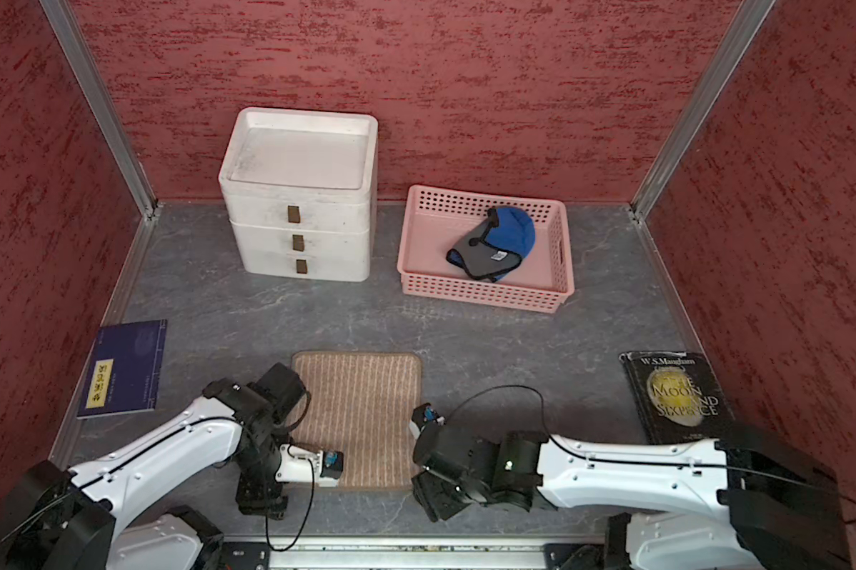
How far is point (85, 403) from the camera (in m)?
0.912
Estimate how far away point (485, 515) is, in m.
0.812
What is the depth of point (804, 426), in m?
0.805
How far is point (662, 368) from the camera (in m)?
0.951
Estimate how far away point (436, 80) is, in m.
1.015
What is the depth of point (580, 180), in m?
1.226
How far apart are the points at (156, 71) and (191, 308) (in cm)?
47.1
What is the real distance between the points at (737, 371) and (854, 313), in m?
0.266
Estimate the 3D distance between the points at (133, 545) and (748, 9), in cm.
119.9
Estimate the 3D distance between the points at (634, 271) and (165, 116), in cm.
105.6
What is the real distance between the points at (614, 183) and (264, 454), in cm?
99.4
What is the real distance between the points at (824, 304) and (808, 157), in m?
0.228
